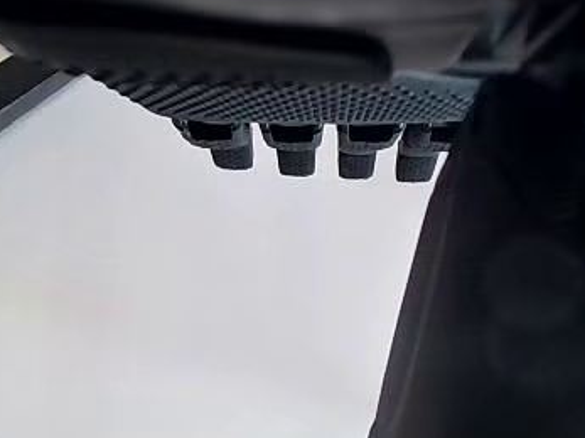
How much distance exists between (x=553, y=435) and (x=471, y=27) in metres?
0.043

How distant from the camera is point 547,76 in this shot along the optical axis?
0.050 meters

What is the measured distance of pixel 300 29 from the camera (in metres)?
0.051

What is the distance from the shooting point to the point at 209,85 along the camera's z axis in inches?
2.62

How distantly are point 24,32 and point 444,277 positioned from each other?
5.3cm

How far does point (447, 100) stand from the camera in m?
0.064

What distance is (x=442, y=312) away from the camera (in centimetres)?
5.9

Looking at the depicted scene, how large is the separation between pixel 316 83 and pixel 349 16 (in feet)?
0.037

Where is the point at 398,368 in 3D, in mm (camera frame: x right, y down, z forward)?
(15, 21, 67)

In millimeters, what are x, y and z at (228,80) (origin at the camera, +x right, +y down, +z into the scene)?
(-8, -17, 62)

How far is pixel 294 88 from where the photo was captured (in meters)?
0.065

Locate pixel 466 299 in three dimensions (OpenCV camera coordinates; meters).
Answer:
(0.020, 0.009, 0.056)

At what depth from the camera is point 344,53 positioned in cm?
5.3

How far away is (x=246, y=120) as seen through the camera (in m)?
0.084

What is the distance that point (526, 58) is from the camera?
0.050m

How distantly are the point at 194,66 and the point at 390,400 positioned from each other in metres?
0.050
